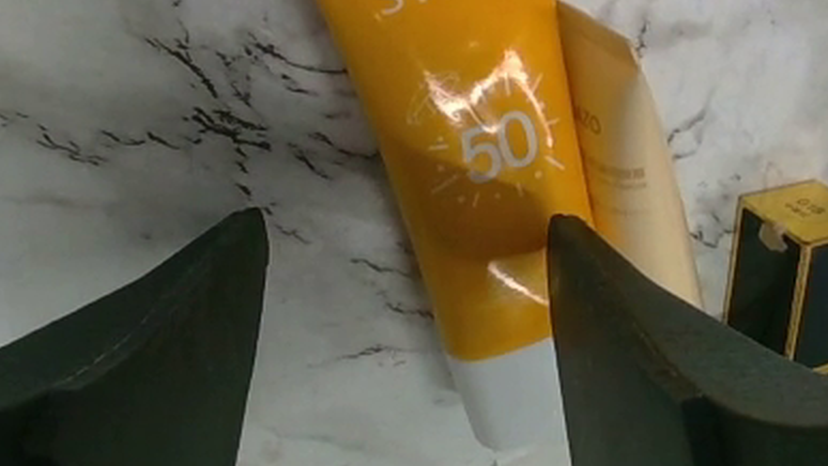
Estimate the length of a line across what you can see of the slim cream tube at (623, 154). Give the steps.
Actual size ≈ 1.5 cm
Edges: (584, 163), (666, 146)
Apparent size = √((666 − 584)² + (163 − 146)²) = 84 px
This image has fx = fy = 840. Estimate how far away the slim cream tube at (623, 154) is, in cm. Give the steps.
Distance = focal length × actual size ÷ apparent size = 840 × 1.5 ÷ 84 = 15.0 cm
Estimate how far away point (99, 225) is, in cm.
14.7
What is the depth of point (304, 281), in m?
0.165
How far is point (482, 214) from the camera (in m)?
0.150
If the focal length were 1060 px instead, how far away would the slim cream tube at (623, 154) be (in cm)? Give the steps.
Distance = focal length × actual size ÷ apparent size = 1060 × 1.5 ÷ 84 = 18.9 cm
